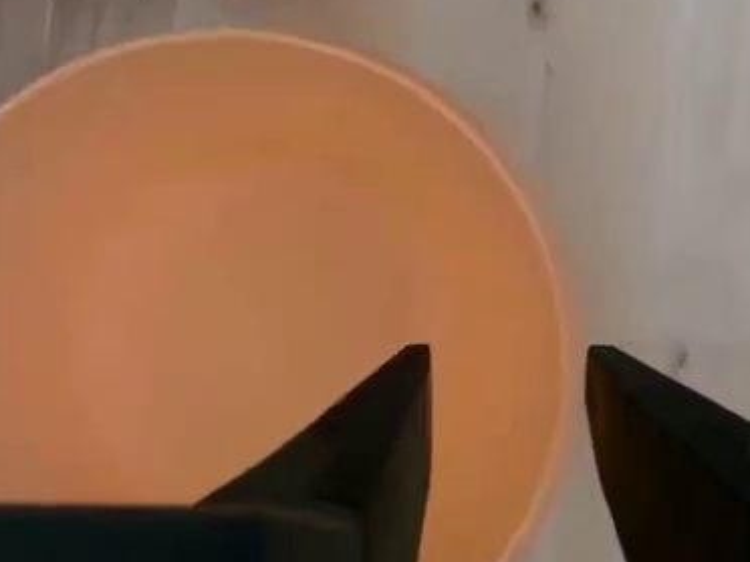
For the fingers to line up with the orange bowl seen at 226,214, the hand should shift 8.7 cm left.
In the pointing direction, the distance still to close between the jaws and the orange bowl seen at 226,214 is 11.8 cm.
